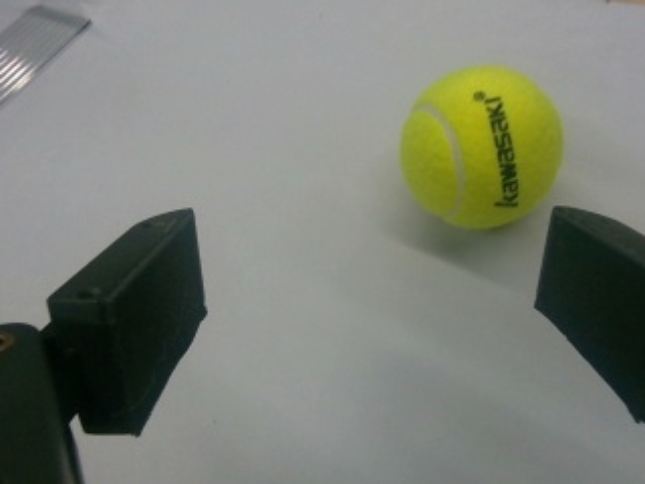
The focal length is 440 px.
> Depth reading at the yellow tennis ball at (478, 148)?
15.6 cm, roughly.
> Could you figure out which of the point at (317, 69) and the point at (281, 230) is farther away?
The point at (317, 69) is deeper.
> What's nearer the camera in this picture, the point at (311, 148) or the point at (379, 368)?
I'd say the point at (379, 368).
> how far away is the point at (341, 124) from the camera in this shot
I'd estimate 25.9 cm.
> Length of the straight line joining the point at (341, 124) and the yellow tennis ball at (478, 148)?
11.8 cm
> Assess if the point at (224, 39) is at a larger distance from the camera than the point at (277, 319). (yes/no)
Yes.
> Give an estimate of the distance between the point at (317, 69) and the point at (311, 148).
roughly 6.8 cm
